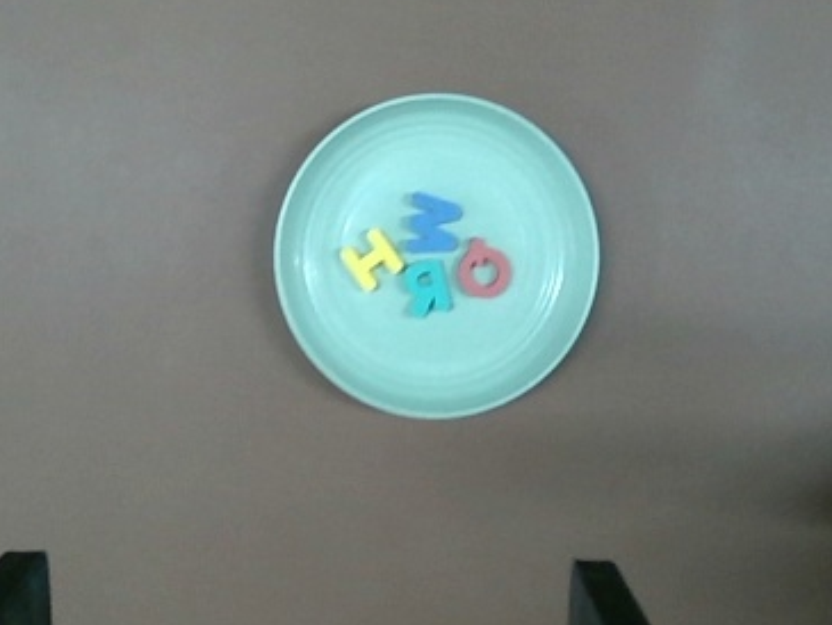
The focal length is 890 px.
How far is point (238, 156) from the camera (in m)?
0.569
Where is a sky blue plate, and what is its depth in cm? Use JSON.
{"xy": [447, 363], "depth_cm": 56.6}
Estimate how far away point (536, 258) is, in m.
0.563
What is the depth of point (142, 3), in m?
0.566
